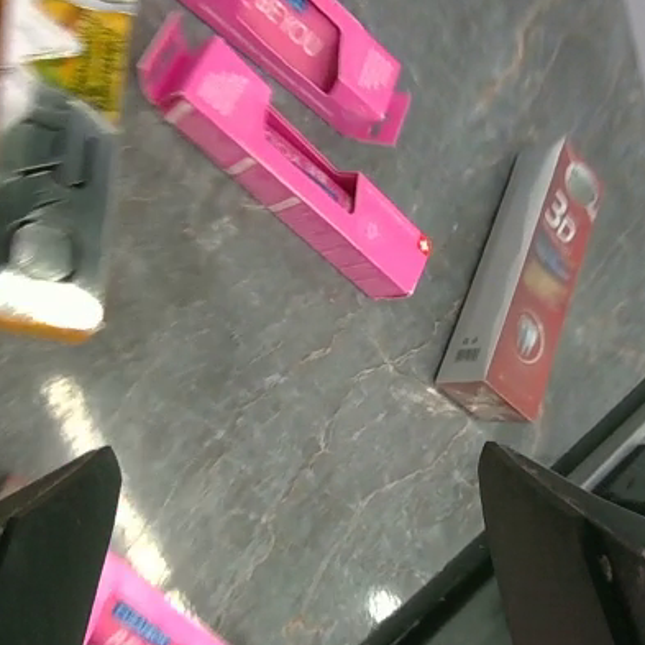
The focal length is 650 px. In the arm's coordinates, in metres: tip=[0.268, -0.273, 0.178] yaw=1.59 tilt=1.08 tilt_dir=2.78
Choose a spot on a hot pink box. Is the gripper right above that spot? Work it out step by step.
Hot pink box: pixel (205, 92)
Where the gripper would land: (84, 451)
Offset right in the picture ≈ 0.038 m
Offset up in the picture ≈ 0.161 m
Picture right, in the arm's axes = (cos(yaw), sin(yaw)) = (cos(1.59), sin(1.59)) = (-0.019, 1.000)
Picture up, in the arm's axes = (-sin(yaw), cos(yaw)) = (-1.000, -0.019)
Move = offset right * picture right + offset up * picture up = 0.038 * (-0.019, 1.000) + 0.161 * (-1.000, -0.019) = (-0.162, 0.035) m
Goal = tip + move = (0.268, -0.273) + (-0.162, 0.035) = (0.106, -0.238) m
Length of the move = sqrt((-0.162)^2 + 0.035^2) = 0.166 m
Lined up (within 0.02 m)? 0.166 >= 0.02, so no
